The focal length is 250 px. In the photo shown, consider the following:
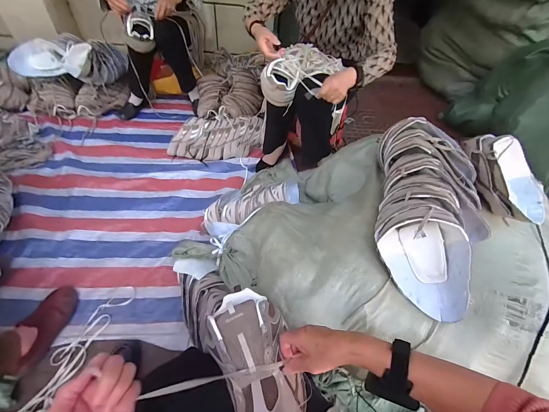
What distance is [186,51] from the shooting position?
1336mm

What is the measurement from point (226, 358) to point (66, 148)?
135.6 centimetres

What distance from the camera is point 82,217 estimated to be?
3.314 ft

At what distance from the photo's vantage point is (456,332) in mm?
544

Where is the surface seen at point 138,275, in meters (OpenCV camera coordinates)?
(-0.490, 0.250, 0.900)

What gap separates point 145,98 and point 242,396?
5.047 feet

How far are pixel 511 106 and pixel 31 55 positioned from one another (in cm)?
225.9

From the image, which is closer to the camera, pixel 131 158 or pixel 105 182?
pixel 105 182

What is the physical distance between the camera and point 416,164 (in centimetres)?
60.0

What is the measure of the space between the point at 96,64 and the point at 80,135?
36.6cm

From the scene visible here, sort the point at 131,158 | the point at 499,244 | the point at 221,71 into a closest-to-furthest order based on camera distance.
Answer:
1. the point at 499,244
2. the point at 131,158
3. the point at 221,71

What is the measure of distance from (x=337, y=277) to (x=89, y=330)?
0.77m

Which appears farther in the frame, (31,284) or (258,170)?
(258,170)

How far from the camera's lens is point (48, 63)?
1257mm

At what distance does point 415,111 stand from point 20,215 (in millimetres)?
2211

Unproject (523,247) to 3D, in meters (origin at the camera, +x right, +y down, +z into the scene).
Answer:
(0.623, 0.105, 0.626)

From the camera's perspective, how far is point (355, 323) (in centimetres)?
56.0

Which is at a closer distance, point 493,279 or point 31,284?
point 493,279

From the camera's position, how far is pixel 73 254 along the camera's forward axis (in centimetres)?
94.2

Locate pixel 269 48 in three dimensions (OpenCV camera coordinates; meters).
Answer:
(-0.017, -0.521, 0.828)

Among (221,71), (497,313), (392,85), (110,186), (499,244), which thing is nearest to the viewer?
(497,313)

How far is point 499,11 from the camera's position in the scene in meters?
1.30

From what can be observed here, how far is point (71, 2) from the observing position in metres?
1.49
